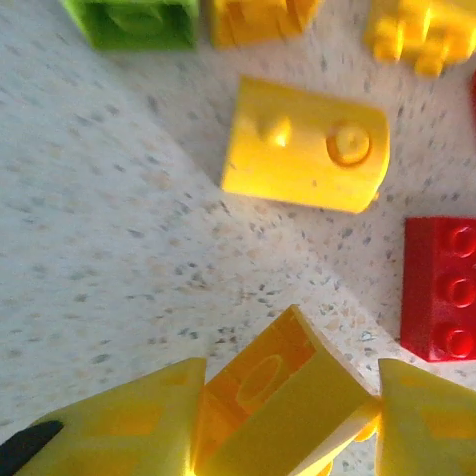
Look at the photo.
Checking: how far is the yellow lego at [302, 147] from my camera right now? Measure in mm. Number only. 103
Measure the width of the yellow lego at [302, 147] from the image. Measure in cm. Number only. 3.1
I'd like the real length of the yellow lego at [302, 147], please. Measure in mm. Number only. 43
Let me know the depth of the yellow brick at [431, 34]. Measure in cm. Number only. 11.8
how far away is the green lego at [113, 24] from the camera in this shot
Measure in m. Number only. 0.108
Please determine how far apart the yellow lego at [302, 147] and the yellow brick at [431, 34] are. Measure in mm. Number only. 58
